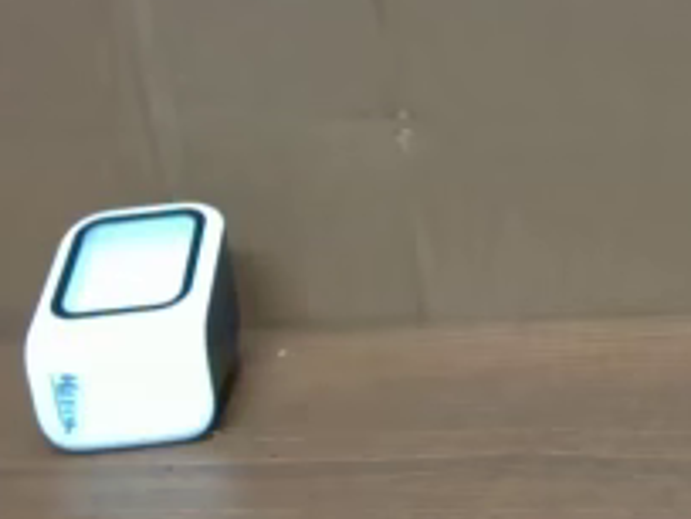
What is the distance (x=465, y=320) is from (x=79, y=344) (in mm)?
217

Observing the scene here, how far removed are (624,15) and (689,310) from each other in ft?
0.542

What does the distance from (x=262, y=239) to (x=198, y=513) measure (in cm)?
21.6

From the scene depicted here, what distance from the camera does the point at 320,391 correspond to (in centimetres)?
58.5

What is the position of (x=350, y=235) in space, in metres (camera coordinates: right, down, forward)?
(0.006, -0.013, 0.648)

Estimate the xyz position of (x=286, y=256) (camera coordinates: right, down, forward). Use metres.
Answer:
(-0.032, -0.001, 0.666)

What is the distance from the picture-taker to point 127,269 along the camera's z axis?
58.6 centimetres

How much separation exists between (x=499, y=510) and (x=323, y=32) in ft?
0.943

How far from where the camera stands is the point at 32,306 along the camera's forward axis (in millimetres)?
737

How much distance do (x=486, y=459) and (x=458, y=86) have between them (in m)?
0.212

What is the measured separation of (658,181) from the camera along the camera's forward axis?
0.579 metres

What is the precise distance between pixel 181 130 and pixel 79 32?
0.250 ft

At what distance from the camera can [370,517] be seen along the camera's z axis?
0.462 meters

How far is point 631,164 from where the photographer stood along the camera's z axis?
1.905 feet

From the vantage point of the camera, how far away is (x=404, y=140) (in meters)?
0.618

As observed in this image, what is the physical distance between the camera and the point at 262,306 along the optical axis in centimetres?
68.3

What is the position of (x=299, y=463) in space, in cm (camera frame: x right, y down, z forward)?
(-2.0, 9.5, 51.7)

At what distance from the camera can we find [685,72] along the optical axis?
21.88 inches
